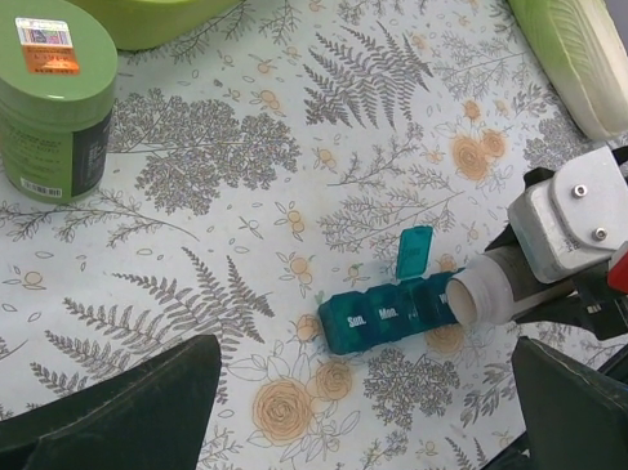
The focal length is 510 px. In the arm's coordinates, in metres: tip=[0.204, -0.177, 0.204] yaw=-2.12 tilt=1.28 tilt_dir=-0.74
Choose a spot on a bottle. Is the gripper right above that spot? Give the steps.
Bottle: at (498, 289)
Going straight down, the gripper lands at: (205, 410)
Offset right in the picture ≈ 0.152 m
Offset up in the picture ≈ 0.075 m
Picture right, in the arm's axes = (cos(yaw), sin(yaw)) = (cos(-2.12), sin(-2.12)) = (-0.522, -0.853)
Picture up, in the arm's axes = (-sin(yaw), cos(yaw)) = (0.853, -0.522)
Move = offset right × picture right + offset up × picture up = 0.152 × (-0.522, -0.853) + 0.075 × (0.853, -0.522) = (-0.015, -0.169) m
New position = tip + move = (0.204, -0.177) + (-0.015, -0.169) = (0.189, -0.346) m
Length of the move = √((-0.015)² + (-0.169)²) = 0.170 m
Lined up (within 0.02 m)? 0.170 ≥ 0.02, so no
